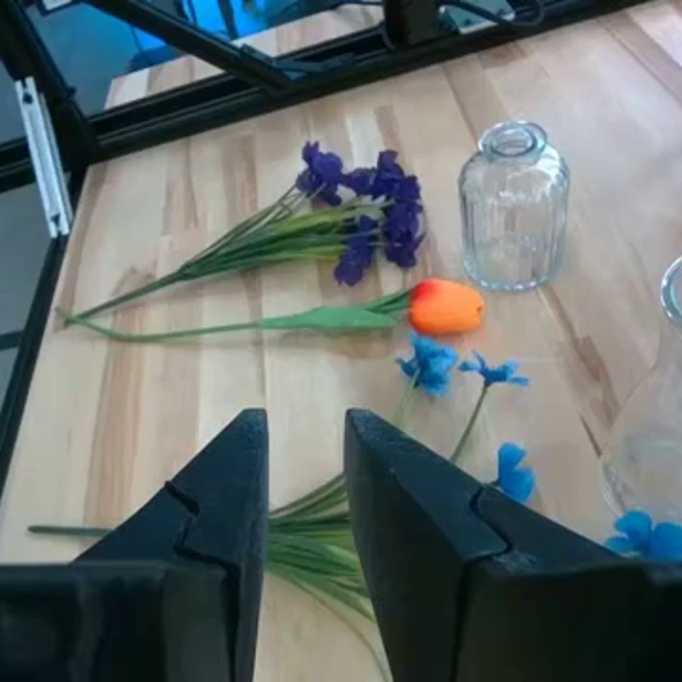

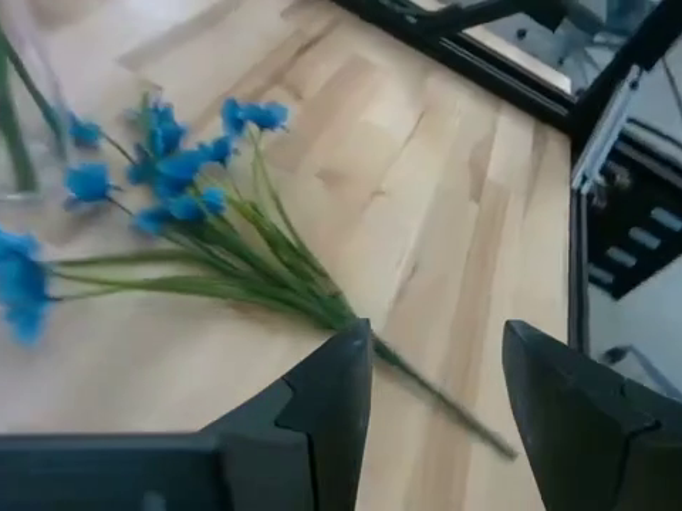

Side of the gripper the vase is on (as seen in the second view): left
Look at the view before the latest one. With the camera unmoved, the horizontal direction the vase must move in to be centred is left.
